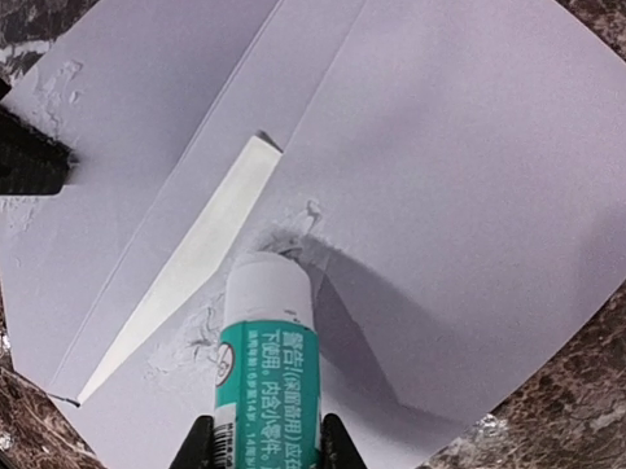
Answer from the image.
Could you tell me how far apart the point at [125, 454] and the point at [625, 320] really are?
1: 176 millimetres
2: 569 millimetres
3: 317 millimetres
4: 1023 millimetres
Answer: 1
how far away is the point at [125, 454] from the camera in this shot
1: 398 millimetres
2: 152 millimetres
3: 246 millimetres
4: 94 millimetres
Answer: 2
How far off is the point at [224, 251] from whoever took this picture?
1: 121 millimetres
2: 919 millimetres
3: 238 millimetres
4: 468 millimetres
Answer: 1
If I'm looking through this camera, how far away is the point at [189, 465]?
1: 70 millimetres
2: 49 millimetres
Answer: 1
